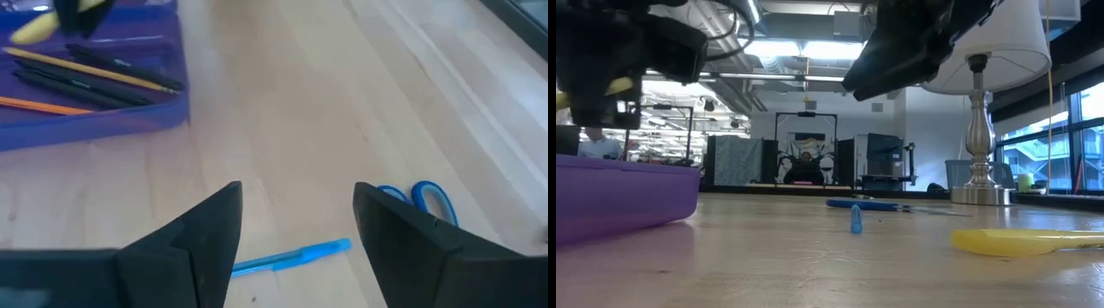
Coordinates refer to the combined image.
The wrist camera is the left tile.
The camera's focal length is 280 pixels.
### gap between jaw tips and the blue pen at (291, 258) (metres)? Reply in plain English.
0.119 m, roughly.

